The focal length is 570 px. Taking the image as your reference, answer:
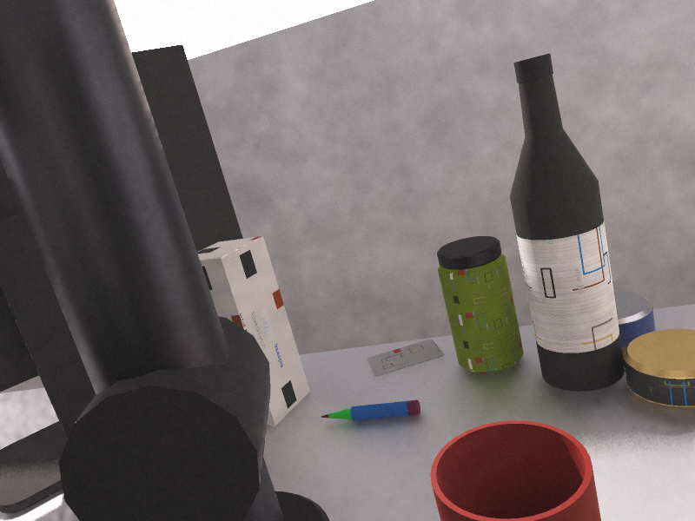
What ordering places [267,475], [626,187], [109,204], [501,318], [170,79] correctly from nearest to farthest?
[109,204] < [267,475] < [501,318] < [170,79] < [626,187]

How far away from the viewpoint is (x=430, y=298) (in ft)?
2.883

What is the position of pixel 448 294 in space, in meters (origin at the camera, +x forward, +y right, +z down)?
(0.587, 0.105, 0.036)

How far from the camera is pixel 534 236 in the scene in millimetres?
498

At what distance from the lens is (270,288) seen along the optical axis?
615mm

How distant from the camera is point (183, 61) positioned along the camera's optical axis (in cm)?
71.9

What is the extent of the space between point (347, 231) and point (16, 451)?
52.3cm

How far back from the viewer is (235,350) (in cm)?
36.5

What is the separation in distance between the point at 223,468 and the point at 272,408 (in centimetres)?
30.4

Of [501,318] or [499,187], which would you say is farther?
[499,187]

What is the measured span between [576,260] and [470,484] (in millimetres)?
243

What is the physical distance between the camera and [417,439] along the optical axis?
0.517 metres

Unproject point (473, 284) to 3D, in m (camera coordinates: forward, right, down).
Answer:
(0.564, 0.126, 0.024)

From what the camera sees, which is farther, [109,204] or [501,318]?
[501,318]

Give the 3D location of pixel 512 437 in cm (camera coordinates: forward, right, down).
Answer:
(32.2, 9.4, 10.1)

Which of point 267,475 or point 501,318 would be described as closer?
point 267,475

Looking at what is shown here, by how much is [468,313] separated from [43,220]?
40.9 cm

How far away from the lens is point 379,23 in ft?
2.529

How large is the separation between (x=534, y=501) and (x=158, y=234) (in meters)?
0.263

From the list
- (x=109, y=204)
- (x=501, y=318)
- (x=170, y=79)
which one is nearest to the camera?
(x=109, y=204)

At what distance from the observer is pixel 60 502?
1.868 ft

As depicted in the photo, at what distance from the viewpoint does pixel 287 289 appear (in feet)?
3.063

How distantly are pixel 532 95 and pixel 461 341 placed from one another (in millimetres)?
257
